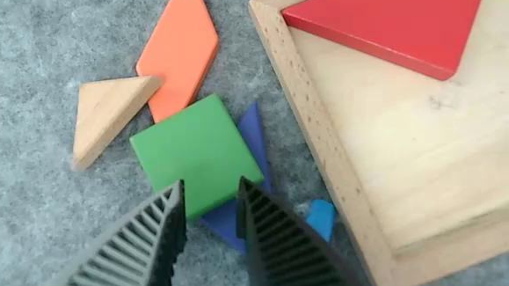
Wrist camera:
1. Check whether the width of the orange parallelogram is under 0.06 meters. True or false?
True.
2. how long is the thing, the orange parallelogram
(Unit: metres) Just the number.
0.050
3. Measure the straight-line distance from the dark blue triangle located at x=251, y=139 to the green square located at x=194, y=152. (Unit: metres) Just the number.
0.023
